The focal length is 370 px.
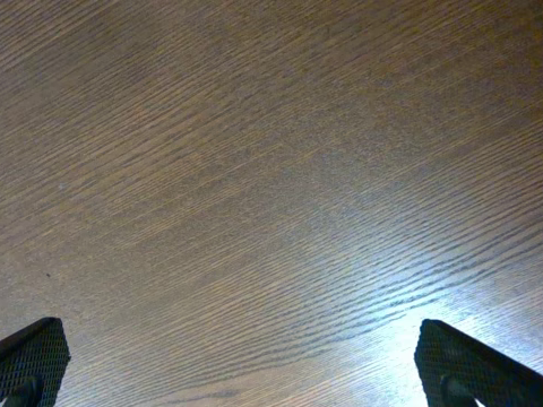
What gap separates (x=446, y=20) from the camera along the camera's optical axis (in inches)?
9.22

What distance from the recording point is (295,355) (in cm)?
26.8

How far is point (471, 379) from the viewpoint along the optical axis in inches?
3.03

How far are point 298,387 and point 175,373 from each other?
0.091 metres

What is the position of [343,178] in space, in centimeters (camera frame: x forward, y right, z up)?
(24.7, 4.7, 1.7)

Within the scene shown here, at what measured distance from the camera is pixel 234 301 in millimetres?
258

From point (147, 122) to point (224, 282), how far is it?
12.0cm

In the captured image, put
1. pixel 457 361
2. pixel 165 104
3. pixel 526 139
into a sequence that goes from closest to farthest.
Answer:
pixel 457 361, pixel 165 104, pixel 526 139

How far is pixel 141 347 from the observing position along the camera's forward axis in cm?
25.9

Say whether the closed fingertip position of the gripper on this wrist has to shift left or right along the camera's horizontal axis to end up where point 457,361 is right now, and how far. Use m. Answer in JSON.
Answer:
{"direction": "right", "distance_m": 0.048}

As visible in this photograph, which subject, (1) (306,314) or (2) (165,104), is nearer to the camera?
(2) (165,104)

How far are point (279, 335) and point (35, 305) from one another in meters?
0.177

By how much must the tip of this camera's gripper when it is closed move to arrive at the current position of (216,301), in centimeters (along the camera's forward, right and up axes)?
(16.3, -3.0, -3.5)

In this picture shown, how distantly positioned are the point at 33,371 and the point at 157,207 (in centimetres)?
17.2

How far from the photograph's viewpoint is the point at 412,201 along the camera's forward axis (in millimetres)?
253

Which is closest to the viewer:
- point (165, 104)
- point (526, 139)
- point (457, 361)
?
point (457, 361)

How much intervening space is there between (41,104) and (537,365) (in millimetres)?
390

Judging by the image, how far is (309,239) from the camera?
254mm

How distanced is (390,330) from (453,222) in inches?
3.43

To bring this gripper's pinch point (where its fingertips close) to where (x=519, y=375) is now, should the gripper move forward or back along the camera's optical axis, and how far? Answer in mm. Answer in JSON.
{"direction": "back", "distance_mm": 26}

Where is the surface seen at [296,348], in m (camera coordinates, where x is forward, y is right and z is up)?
(0.267, 0.018, -0.105)

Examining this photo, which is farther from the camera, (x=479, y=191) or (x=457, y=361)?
(x=479, y=191)

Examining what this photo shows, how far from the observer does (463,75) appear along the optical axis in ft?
0.790

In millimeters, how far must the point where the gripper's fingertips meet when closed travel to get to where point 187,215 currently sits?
160

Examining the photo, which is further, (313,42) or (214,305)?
(214,305)

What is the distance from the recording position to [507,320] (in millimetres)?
274

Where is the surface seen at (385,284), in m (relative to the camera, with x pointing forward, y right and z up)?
(0.263, 0.078, -0.056)
